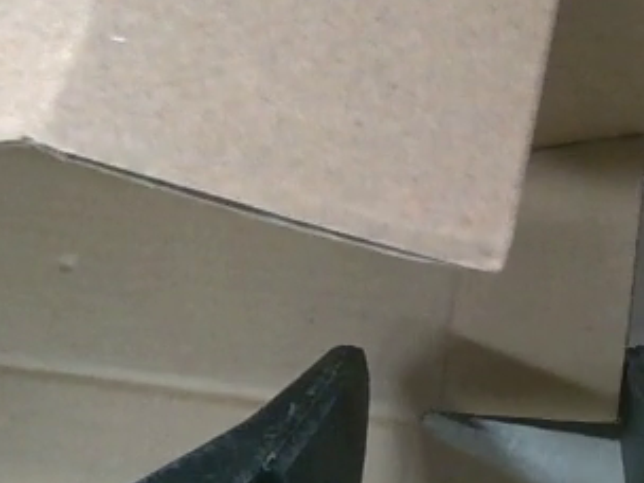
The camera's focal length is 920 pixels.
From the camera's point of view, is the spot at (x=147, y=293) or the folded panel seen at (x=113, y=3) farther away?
the spot at (x=147, y=293)
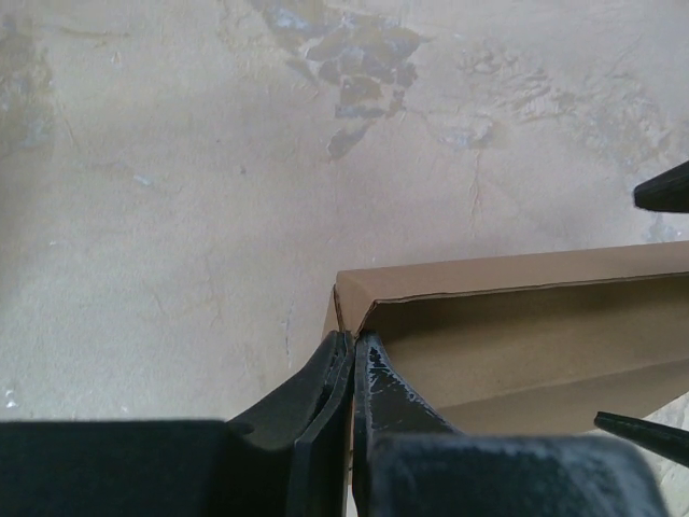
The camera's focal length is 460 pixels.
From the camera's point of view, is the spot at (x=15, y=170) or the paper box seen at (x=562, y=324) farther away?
the spot at (x=15, y=170)
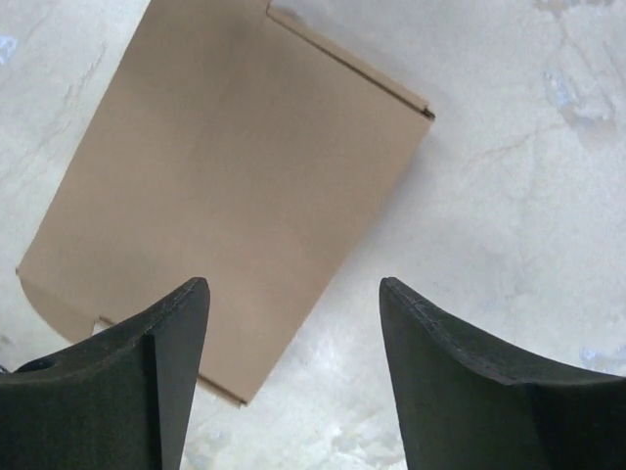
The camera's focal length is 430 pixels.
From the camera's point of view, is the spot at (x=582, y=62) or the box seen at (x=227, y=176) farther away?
the spot at (x=582, y=62)
